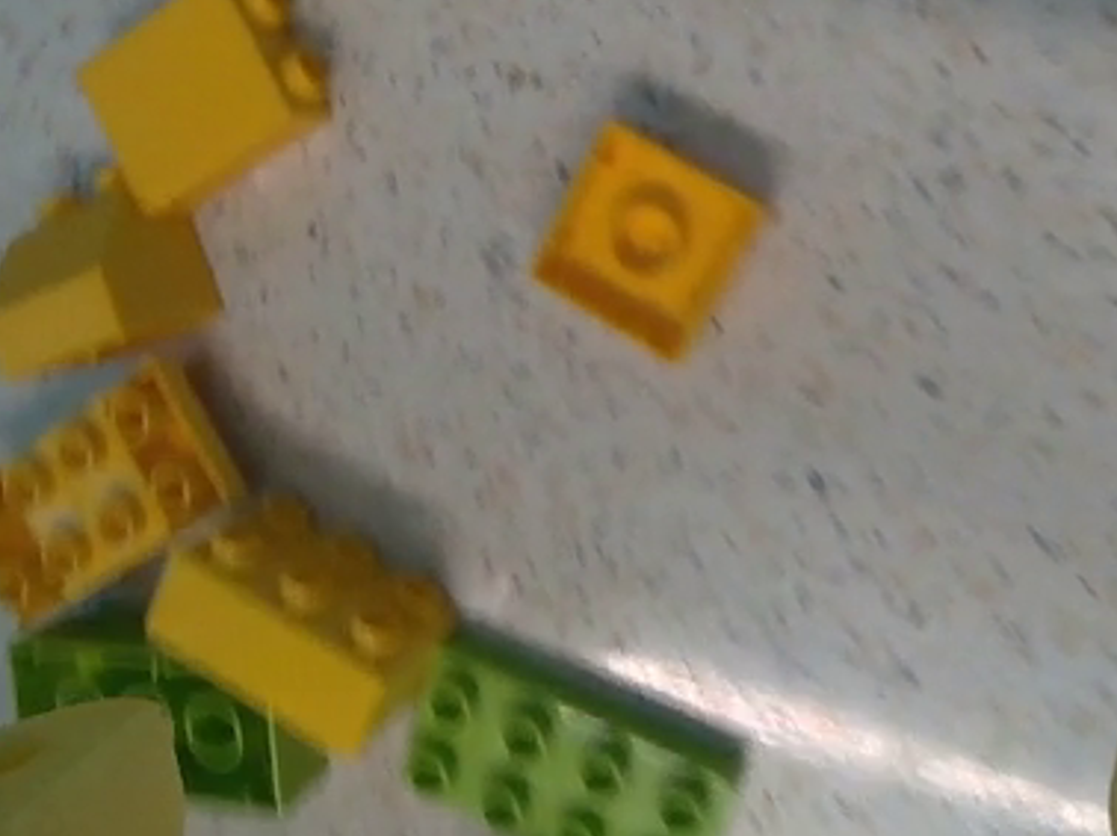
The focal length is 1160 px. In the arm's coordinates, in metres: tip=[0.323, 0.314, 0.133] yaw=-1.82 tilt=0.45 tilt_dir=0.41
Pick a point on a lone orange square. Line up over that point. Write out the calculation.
Lone orange square: at (648, 234)
Going straight down, the gripper lands at: (825, 450)
Offset right in the picture: about -0.030 m
Offset up in the picture: about 0.039 m
Picture right, in the arm's axes = (cos(yaw), sin(yaw)) = (cos(-1.82), sin(-1.82)) = (-0.247, -0.969)
Picture up, in the arm's axes = (-sin(yaw), cos(yaw)) = (0.969, -0.247)
Move = offset right * picture right + offset up * picture up = -0.030 * (-0.247, -0.969) + 0.039 * (0.969, -0.247) = (0.045, 0.019) m
Target = tip + move = (0.323, 0.314) + (0.045, 0.019) = (0.368, 0.333) m
Distance to move = sqrt(0.045^2 + 0.019^2) = 0.049 m
Lined up to begin with (within 0.02 m)? 0.049 >= 0.02, so no
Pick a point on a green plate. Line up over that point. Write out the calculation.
Green plate: at (577, 760)
Going straight down, the gripper lands at: (825, 450)
Offset right in the picture: about -0.045 m
Offset up in the picture: about -0.060 m
Picture right, in the arm's axes = (cos(yaw), sin(yaw)) = (cos(-1.82), sin(-1.82)) = (-0.247, -0.969)
Picture up, in the arm's axes = (-sin(yaw), cos(yaw)) = (0.969, -0.247)
Move = offset right * picture right + offset up * picture up = -0.045 * (-0.247, -0.969) + (-0.060) * (0.969, -0.247) = (-0.047, 0.058) m
Target = tip + move = (0.323, 0.314) + (-0.047, 0.058) = (0.276, 0.372) m
Distance to move = sqrt((-0.047)^2 + 0.058^2) = 0.075 m
Lined up to begin with (within 0.02 m)? 0.075 >= 0.02, so no
